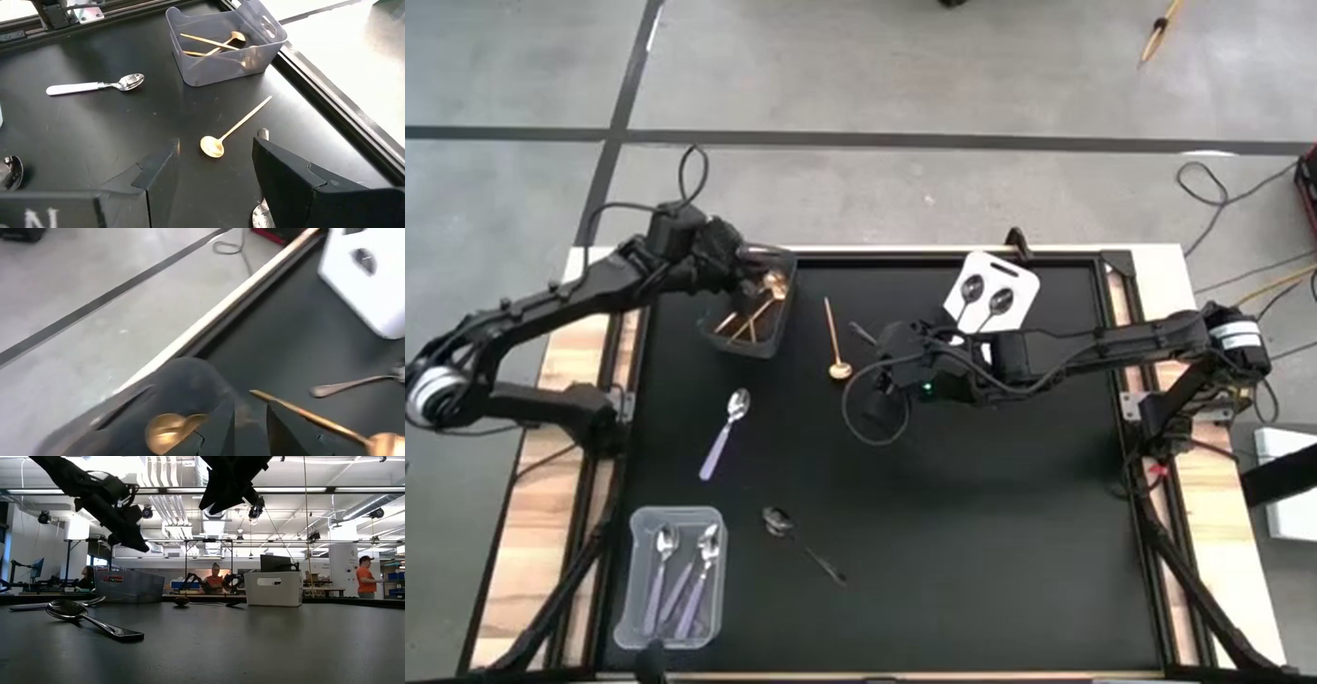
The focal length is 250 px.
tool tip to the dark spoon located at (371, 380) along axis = 18.8cm.
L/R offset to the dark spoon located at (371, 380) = Right by 16.9cm.
